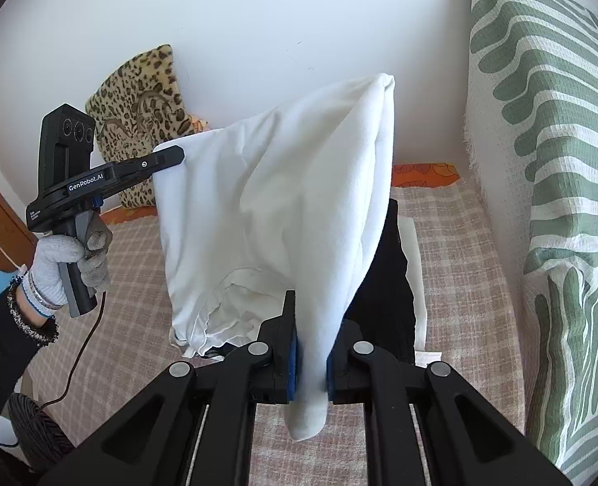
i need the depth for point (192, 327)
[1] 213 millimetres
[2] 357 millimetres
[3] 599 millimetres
1
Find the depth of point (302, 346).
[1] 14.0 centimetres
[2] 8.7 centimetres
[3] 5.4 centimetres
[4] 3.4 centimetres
2
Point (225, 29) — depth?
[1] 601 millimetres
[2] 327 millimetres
2
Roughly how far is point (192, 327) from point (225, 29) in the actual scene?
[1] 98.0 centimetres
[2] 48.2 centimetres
2
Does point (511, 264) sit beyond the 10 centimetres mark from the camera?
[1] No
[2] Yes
2
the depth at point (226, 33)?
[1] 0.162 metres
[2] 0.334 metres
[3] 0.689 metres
2
